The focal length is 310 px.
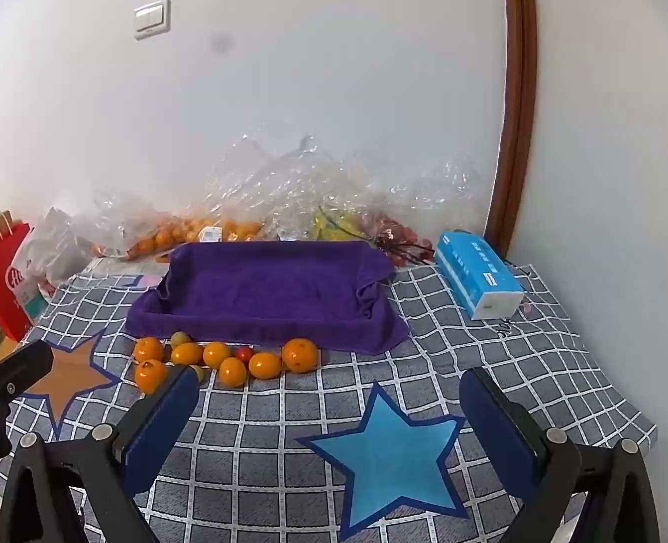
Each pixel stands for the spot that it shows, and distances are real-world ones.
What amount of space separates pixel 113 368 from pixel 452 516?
427 millimetres

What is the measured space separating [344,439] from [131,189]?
2.279 ft

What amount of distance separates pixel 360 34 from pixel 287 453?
2.240ft

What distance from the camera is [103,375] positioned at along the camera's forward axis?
11.90 inches

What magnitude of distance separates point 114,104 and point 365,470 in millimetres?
806

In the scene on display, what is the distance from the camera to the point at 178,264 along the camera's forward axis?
1.562 ft

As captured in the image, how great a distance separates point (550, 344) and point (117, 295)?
27.64 inches

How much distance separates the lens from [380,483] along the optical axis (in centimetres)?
22.7

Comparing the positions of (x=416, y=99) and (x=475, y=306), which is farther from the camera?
(x=416, y=99)

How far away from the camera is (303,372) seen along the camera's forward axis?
341 millimetres

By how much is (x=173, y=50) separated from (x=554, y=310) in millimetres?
898

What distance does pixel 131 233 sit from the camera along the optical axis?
0.460 meters

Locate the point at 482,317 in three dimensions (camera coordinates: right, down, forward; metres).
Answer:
(0.217, 0.066, 0.409)

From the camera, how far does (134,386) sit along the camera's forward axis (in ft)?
0.979

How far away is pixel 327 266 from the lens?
0.524 m

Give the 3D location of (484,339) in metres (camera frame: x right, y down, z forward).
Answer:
(0.200, 0.090, 0.366)

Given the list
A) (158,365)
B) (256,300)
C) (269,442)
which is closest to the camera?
(269,442)

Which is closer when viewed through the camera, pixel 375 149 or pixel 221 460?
pixel 221 460

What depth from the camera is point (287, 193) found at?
0.578 metres

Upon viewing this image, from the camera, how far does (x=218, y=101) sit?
526 mm

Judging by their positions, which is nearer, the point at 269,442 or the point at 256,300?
the point at 269,442

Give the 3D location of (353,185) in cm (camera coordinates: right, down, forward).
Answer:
(3.6, -16.0, 55.7)

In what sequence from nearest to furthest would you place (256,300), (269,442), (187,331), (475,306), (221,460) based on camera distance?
(221,460)
(269,442)
(187,331)
(475,306)
(256,300)
